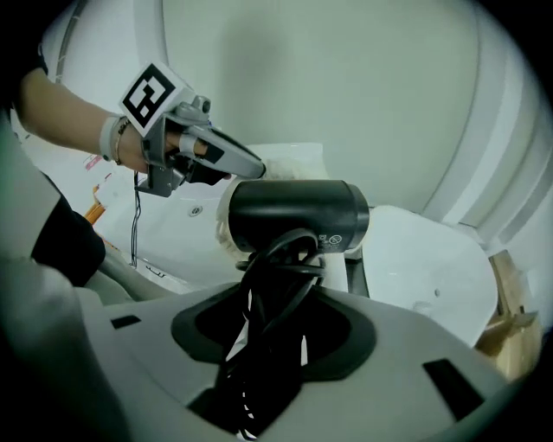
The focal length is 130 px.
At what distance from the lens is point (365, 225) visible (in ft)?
0.347

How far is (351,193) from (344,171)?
631mm

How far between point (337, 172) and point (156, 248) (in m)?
0.935

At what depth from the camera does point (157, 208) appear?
517 mm

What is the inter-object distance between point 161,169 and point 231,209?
0.131 m

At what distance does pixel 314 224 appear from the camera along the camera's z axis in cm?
10.8

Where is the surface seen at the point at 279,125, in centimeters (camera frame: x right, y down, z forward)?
(1.2, -43.8, 52.3)

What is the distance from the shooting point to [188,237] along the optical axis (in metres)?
0.457

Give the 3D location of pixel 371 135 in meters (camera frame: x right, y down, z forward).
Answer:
(0.430, -0.387, 0.448)

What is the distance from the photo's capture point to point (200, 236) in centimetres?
45.6

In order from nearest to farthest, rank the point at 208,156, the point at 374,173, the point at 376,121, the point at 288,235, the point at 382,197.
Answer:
1. the point at 288,235
2. the point at 208,156
3. the point at 376,121
4. the point at 374,173
5. the point at 382,197

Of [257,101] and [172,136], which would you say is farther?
[257,101]

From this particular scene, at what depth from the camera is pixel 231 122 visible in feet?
1.770

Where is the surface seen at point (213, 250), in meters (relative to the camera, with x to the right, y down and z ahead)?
(-0.220, 0.103, 0.424)

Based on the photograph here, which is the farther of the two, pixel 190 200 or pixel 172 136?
pixel 190 200

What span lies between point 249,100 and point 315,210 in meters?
0.648

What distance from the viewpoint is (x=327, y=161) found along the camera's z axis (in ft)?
1.977

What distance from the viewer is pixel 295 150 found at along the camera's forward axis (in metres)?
0.447

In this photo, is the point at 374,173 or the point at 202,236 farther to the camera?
the point at 374,173

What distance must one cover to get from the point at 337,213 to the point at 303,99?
586mm

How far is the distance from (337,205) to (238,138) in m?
0.692

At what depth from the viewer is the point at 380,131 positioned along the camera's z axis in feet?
1.375

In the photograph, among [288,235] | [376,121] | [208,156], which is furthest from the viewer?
[376,121]
